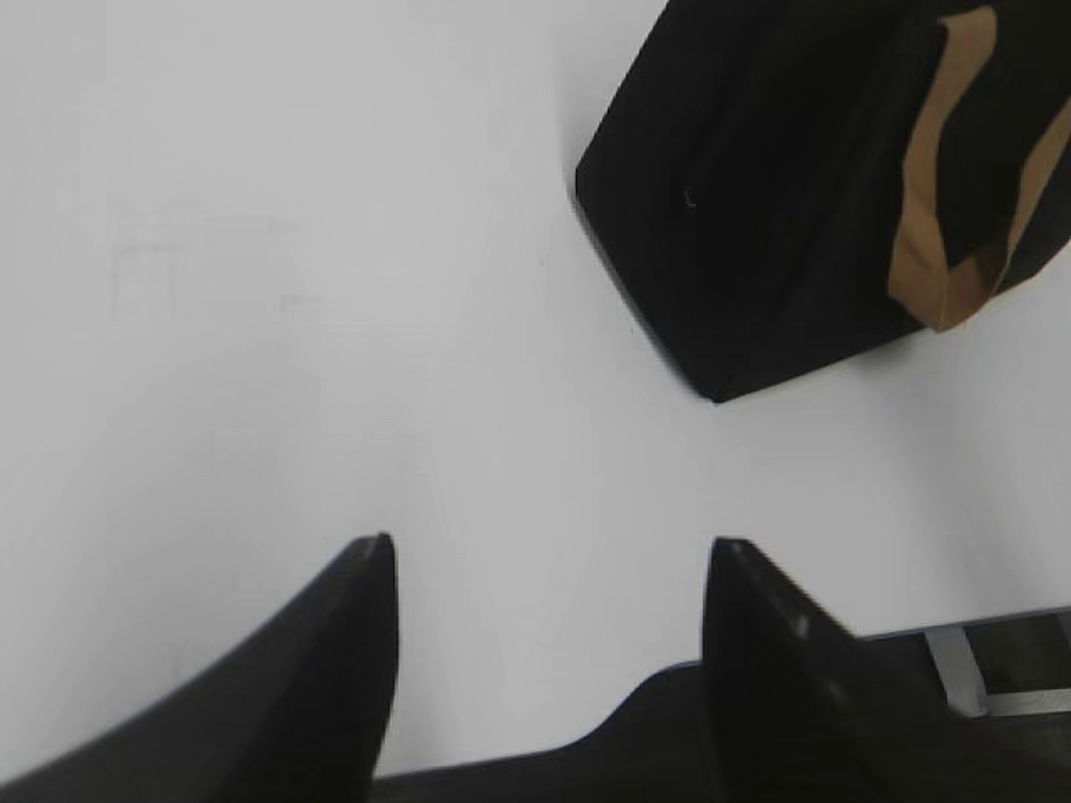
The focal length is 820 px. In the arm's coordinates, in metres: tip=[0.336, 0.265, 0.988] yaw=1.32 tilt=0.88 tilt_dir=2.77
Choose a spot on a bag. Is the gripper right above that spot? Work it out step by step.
Bag: pixel (752, 203)
Spot straight below the gripper: (458, 748)
Offset right in the image ≈ 0.101 m
Offset up in the image ≈ 0.197 m
Image right, in the arm's axes = (cos(yaw), sin(yaw)) = (cos(1.32), sin(1.32)) = (0.248, 0.969)
Image up, in the arm's axes = (-sin(yaw), cos(yaw)) = (-0.969, 0.248)
Move = offset right × image right + offset up × image up = 0.101 × (0.248, 0.969) + 0.197 × (-0.969, 0.248) = (-0.166, 0.147) m
Goal = tip + move = (0.336, 0.265) + (-0.166, 0.147) = (0.170, 0.412) m
Length of the move = √((-0.166)² + 0.147²) = 0.222 m
Lined up (within 0.02 m)? 0.222 ≥ 0.02, so no
